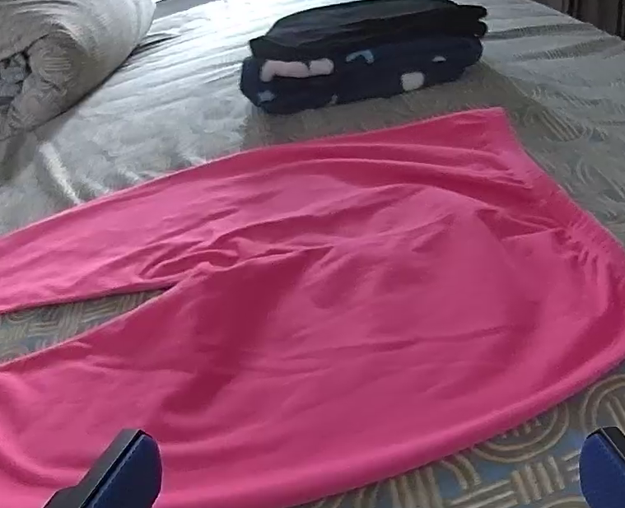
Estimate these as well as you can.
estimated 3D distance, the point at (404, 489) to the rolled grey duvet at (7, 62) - 1019 millimeters
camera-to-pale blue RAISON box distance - no pale blue RAISON box visible
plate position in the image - can't see any plate
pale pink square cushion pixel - can't see any pale pink square cushion
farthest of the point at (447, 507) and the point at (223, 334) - the point at (223, 334)
